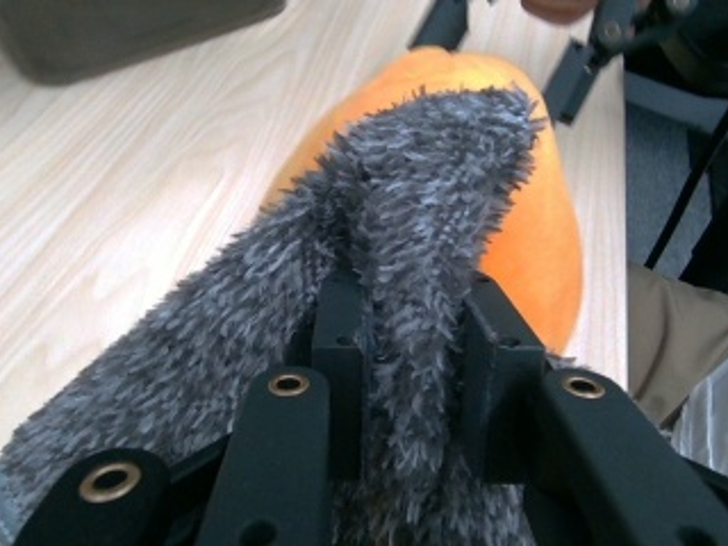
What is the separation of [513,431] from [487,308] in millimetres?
21

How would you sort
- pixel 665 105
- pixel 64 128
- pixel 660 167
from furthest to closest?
1. pixel 665 105
2. pixel 660 167
3. pixel 64 128

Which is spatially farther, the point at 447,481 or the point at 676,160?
the point at 676,160

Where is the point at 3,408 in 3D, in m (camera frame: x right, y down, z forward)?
(-0.147, 0.055, 0.200)

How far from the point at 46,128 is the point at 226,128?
10.3 centimetres

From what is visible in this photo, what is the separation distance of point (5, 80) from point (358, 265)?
0.33 metres

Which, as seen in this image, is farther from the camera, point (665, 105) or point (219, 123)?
point (665, 105)

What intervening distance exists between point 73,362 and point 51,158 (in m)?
0.13

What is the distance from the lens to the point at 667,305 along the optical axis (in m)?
0.37

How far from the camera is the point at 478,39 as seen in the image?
14.86 inches

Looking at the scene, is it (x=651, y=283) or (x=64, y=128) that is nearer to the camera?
(x=64, y=128)

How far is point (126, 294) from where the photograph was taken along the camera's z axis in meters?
0.23

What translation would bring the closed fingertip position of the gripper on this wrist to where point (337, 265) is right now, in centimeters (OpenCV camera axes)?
(-1.4, -0.9, -1.5)

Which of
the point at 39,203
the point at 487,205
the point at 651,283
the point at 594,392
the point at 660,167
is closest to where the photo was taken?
the point at 594,392

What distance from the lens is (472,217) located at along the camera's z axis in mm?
91

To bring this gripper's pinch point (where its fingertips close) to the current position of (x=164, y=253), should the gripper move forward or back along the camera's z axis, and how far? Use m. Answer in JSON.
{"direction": "forward", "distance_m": 0.134}

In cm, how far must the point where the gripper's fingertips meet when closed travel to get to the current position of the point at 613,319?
18.0

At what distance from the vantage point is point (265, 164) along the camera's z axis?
286 mm

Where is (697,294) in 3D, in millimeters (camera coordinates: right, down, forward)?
(264, 17, 389)

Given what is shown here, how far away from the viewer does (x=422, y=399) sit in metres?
0.08

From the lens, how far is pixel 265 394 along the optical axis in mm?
68

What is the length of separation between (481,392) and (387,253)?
0.03 m

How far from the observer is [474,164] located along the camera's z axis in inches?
3.64

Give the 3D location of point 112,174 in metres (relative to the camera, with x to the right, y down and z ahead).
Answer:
(-0.139, -0.055, 0.272)

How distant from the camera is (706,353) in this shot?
1.150ft

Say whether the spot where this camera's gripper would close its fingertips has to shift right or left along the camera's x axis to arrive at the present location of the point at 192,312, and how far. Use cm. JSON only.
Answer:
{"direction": "left", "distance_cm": 4.0}

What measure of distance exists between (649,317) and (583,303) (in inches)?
5.94
